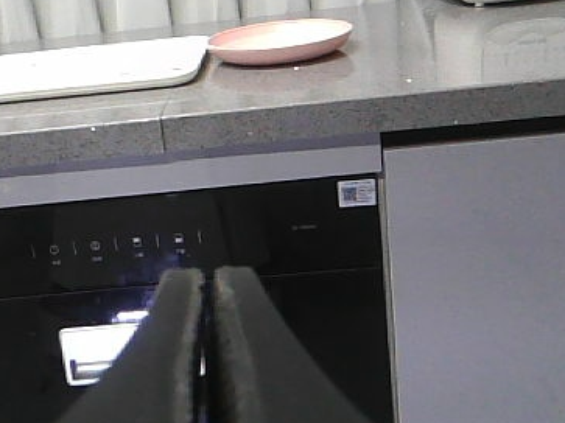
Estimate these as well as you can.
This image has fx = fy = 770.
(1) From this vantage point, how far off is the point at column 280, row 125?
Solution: ~800 mm
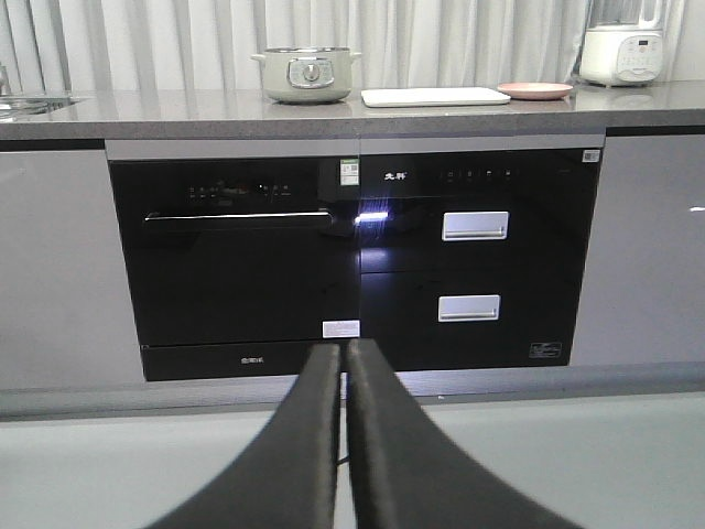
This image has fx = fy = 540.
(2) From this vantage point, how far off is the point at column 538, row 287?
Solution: ~1455 mm
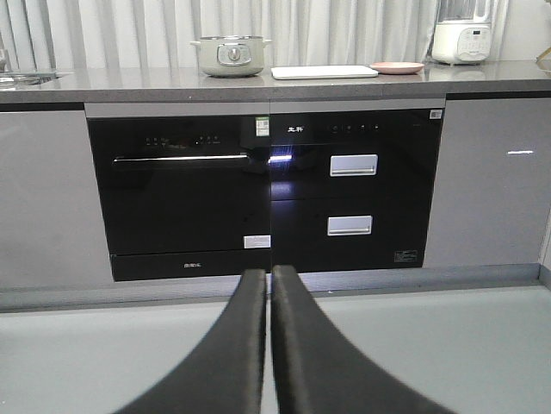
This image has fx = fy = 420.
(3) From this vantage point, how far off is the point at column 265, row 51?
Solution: ~1920 mm
